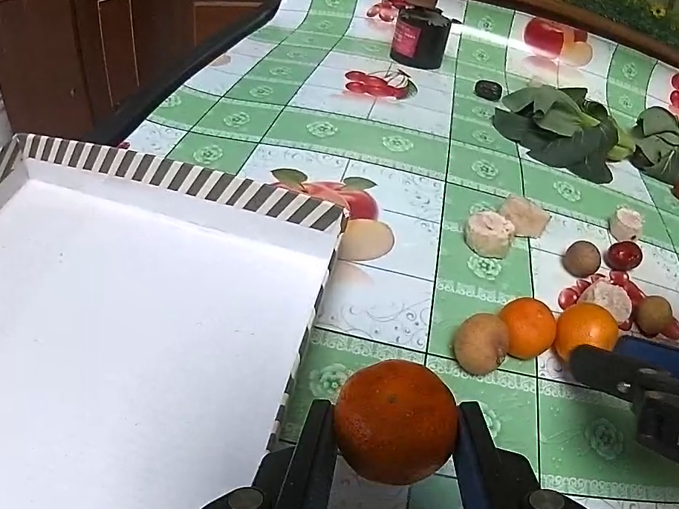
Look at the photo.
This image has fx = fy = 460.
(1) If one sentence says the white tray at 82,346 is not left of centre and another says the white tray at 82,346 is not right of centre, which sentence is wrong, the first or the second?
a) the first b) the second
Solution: a
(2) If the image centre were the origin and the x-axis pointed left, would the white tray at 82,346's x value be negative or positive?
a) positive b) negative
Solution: a
